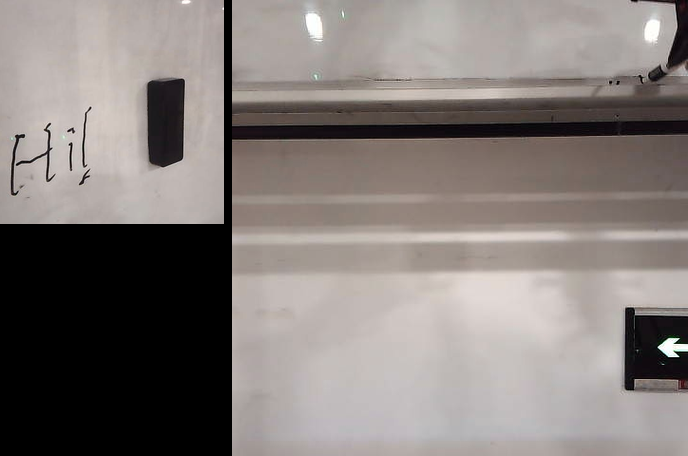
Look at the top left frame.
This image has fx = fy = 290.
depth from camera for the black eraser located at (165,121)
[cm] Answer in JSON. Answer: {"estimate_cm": 40.4}
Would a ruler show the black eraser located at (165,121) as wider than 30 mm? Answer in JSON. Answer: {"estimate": true}
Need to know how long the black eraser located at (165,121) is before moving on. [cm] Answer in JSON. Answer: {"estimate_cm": 12.7}
